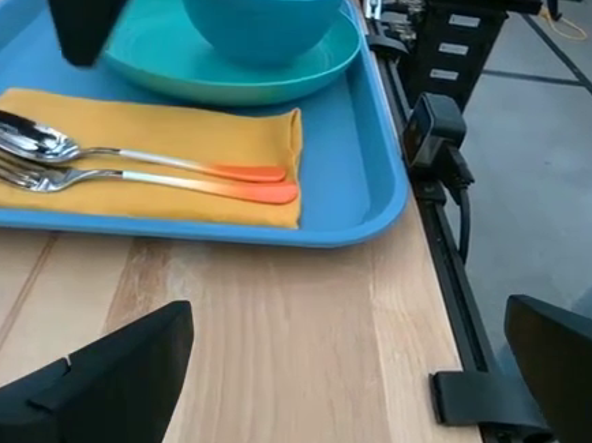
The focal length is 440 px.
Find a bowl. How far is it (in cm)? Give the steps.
Position in the image: (263, 23)
Edge pixels: (195, 25), (330, 25)
Apparent span = 330 - 195 = 135 px
True span ≈ 11.7 cm
Distance from the camera = focal length · true span / apparent span = 440 · 11.7 / 135 = 38.1 cm
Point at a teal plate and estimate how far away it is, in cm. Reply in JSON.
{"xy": [160, 53], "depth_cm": 41.6}
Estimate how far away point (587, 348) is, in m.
0.08
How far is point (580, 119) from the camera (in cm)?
245.0
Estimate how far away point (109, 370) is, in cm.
7.1
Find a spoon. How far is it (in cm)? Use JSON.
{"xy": [36, 142], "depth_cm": 28.6}
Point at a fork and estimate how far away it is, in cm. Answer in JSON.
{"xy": [38, 177], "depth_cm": 27.6}
